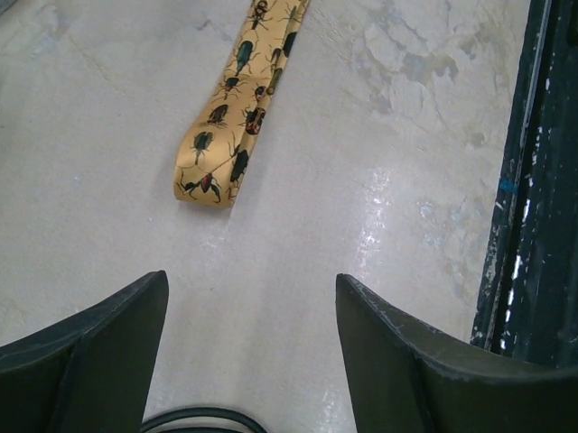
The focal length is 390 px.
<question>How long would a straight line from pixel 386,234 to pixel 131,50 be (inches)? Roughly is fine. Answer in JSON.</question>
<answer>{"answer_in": 9}</answer>
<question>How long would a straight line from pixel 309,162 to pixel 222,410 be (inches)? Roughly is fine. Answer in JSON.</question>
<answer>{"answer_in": 7}</answer>
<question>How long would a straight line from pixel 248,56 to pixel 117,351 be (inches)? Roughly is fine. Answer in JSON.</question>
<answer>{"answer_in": 10}</answer>
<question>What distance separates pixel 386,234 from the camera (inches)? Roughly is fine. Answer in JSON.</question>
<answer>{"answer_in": 11}</answer>
